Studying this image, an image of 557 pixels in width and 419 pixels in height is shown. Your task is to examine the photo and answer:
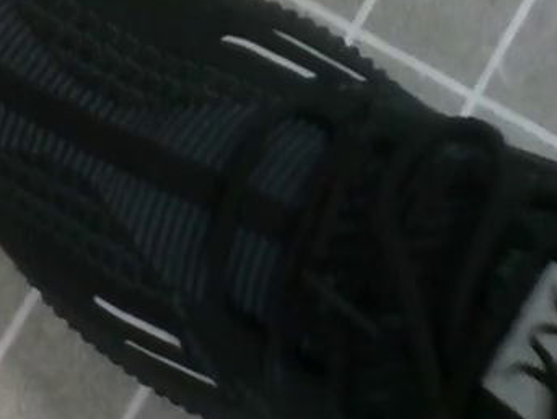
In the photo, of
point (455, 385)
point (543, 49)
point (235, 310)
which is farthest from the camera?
point (543, 49)

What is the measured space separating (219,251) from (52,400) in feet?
0.294

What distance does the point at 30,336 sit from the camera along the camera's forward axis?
264mm

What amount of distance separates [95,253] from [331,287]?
6.0cm

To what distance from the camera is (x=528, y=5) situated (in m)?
0.261

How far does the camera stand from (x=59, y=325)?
0.263 metres

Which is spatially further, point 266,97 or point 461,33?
point 461,33

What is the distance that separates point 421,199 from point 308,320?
0.103 ft

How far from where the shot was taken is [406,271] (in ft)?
0.564

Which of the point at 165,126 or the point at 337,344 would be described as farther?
the point at 165,126

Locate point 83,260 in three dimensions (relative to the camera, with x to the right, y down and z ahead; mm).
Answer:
(-42, 11, 218)

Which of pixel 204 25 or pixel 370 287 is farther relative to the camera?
pixel 204 25

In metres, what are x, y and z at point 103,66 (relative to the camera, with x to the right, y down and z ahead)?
(-0.038, -0.031, 0.220)

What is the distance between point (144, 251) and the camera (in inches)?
8.15

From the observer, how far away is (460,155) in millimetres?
181

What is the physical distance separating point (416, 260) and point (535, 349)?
29mm

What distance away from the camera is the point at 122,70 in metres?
0.218

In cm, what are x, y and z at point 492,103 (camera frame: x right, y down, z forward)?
(5.7, -2.8, 25.8)

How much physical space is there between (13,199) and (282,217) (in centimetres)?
7.0

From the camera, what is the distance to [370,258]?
17.9cm

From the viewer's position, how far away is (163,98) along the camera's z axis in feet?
0.693

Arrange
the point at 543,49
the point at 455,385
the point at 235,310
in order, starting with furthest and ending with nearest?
the point at 543,49 > the point at 235,310 > the point at 455,385

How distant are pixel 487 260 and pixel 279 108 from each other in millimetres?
57
